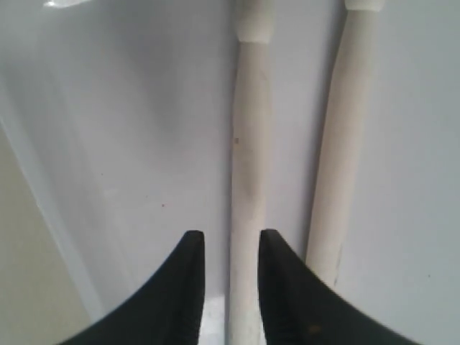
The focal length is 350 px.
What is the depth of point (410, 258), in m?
0.168
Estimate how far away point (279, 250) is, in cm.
10.0
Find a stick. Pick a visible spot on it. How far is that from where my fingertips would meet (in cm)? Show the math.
Where the fingertips would meet: pixel (233, 258), depth ≈ 12.0 cm
Stick: pixel (352, 72), depth ≈ 14.0 cm
Forward = object depth - fingertip depth = 14.0 - 12.0 = 2.0 cm
Right of the fingertips ≈ 4.7 cm
Down from the fingertips ≈ -6.8 cm
Total distance = √(forward² + right² + down²) = √(2.0² + 4.7² + (-6.8)²) = 8.5 cm
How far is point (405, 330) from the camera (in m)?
0.180
